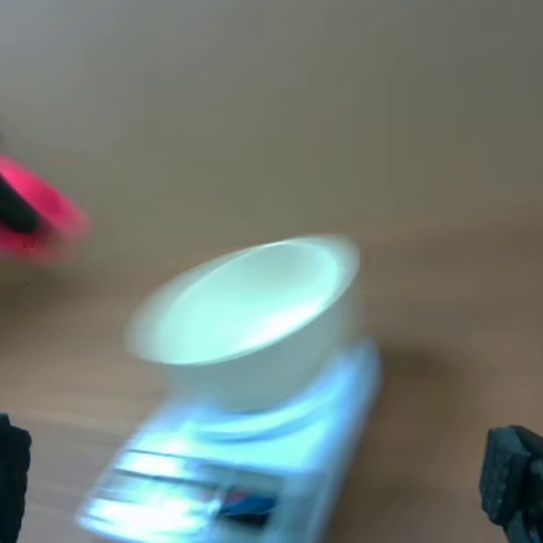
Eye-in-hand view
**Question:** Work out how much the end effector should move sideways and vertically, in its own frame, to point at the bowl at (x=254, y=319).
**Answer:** 0.4 cm left and 15.7 cm down

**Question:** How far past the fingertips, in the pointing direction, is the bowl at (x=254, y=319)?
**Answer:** approximately 31.2 cm

